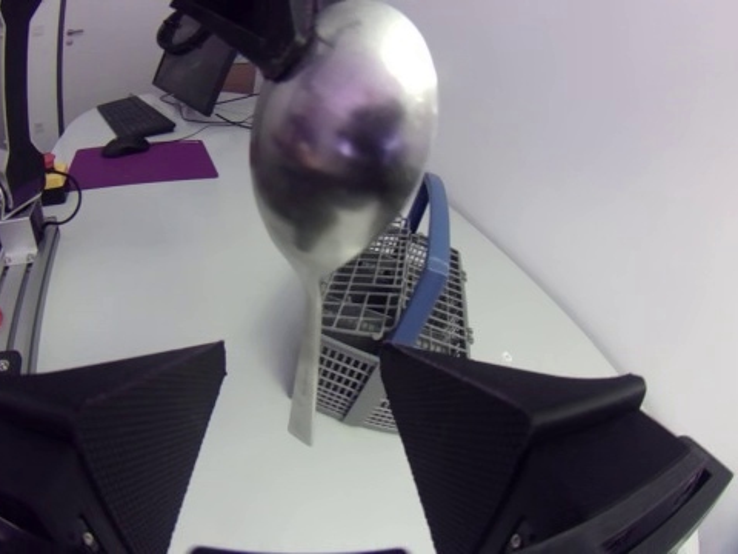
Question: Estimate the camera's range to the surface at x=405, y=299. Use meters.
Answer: 0.336 meters

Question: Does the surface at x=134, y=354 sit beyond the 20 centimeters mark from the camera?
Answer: Yes

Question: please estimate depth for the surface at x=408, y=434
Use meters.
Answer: 0.099 meters

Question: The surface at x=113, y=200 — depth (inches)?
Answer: 20.0 inches

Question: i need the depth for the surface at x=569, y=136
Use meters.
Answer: 0.605 meters

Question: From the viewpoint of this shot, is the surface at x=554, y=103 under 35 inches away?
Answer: Yes

